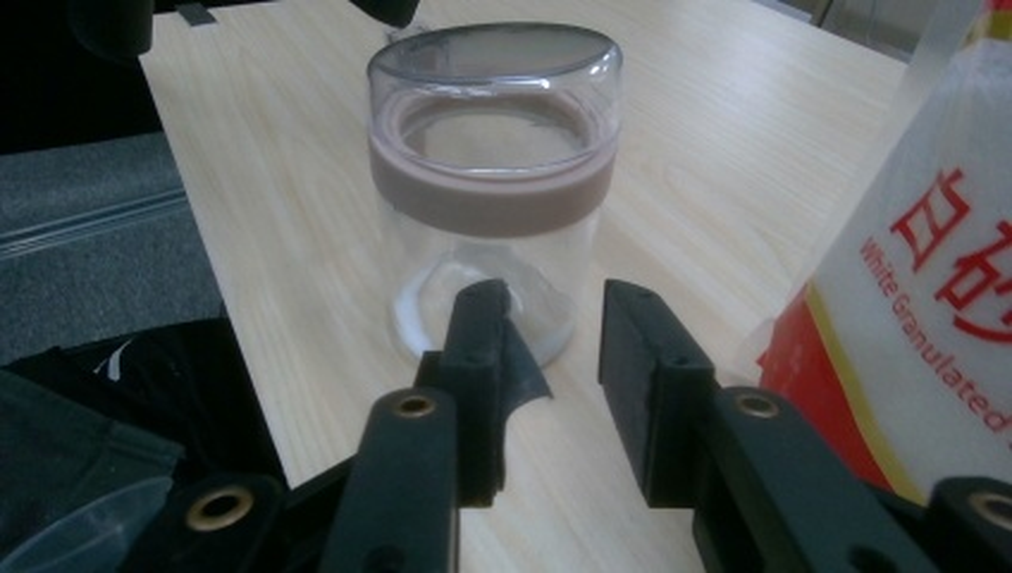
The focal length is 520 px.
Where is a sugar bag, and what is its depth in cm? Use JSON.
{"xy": [932, 287], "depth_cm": 11.5}
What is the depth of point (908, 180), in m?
0.131
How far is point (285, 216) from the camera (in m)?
0.266
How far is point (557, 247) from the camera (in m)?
0.161
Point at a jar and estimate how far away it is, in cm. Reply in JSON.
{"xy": [492, 180], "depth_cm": 13.9}
